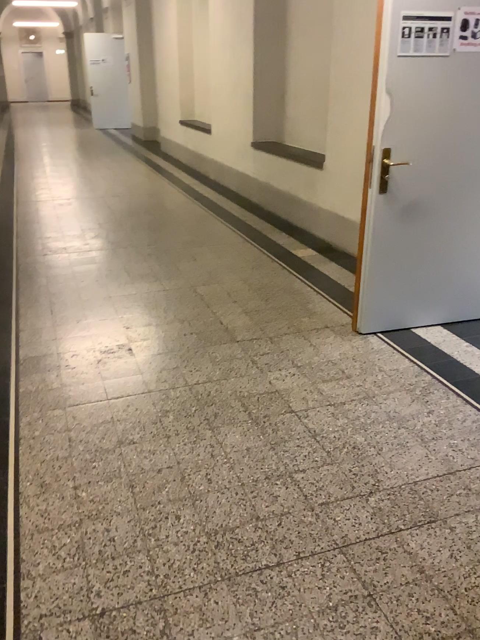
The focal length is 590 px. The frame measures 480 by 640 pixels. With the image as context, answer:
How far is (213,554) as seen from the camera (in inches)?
75.8

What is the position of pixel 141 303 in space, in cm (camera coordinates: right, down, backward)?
(-66, -11, -393)

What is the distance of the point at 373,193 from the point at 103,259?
2406mm

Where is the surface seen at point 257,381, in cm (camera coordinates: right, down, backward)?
(9, 31, -299)

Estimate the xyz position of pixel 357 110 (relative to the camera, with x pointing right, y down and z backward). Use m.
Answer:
(0.89, -1.60, -4.44)

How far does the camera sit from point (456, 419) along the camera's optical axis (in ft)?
8.71

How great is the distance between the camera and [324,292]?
162 inches

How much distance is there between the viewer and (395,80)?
9.71 feet

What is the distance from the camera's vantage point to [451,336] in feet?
11.3

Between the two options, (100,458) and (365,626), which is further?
(100,458)

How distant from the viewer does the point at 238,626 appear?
1688 mm

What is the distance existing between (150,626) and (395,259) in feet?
7.84

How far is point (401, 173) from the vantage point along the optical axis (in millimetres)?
3162

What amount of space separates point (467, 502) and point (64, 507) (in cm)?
146

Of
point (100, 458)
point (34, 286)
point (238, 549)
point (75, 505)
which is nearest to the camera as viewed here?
point (238, 549)

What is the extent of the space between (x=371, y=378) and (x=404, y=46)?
5.49ft

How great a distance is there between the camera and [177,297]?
158 inches

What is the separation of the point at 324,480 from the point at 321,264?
2.57 m

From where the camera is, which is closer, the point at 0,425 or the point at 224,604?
the point at 224,604

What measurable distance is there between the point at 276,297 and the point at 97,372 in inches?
57.1

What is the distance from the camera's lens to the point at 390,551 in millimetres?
1942

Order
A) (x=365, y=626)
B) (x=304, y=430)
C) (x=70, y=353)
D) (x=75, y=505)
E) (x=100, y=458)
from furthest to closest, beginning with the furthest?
(x=70, y=353) > (x=304, y=430) > (x=100, y=458) > (x=75, y=505) > (x=365, y=626)

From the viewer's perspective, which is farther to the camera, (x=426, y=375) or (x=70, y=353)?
(x=70, y=353)
